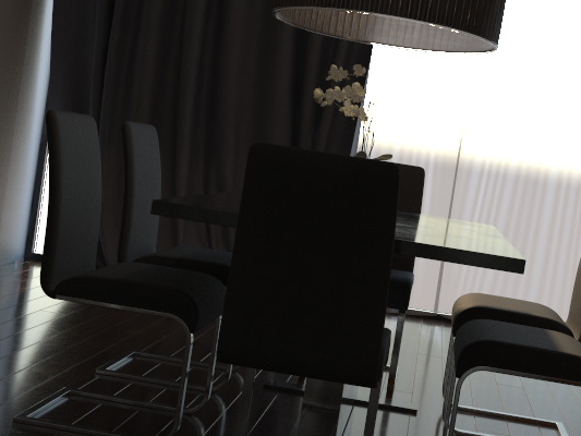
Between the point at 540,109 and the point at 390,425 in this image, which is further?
the point at 540,109

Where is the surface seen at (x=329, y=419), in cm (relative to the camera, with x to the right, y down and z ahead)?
(12, 63, 302)

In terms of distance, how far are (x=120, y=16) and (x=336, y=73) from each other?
3.13 m

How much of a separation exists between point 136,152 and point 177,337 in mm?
1166

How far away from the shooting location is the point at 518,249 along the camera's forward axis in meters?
6.05

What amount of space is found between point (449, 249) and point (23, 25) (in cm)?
381

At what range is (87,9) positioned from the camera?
6042 millimetres

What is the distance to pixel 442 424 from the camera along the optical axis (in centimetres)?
366

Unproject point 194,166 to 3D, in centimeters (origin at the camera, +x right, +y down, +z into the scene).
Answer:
(-58, -32, 596)

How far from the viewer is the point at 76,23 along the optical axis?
6038mm

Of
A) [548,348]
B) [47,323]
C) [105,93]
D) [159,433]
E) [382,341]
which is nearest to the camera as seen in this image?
[382,341]

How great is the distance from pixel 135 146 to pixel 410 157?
267 centimetres

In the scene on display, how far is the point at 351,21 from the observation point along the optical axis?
326 cm

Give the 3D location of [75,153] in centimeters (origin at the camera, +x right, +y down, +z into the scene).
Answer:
(-68, -21, 313)

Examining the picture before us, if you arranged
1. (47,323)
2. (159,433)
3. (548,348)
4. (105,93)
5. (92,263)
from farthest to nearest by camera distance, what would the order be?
1. (105,93)
2. (47,323)
3. (92,263)
4. (159,433)
5. (548,348)

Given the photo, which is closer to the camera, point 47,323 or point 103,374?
point 103,374

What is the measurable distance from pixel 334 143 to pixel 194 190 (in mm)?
905

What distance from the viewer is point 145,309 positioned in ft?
9.74

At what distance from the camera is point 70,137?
3095mm

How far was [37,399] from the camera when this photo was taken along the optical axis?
3316 millimetres

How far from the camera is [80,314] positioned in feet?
15.7

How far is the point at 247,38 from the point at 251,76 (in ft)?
0.76
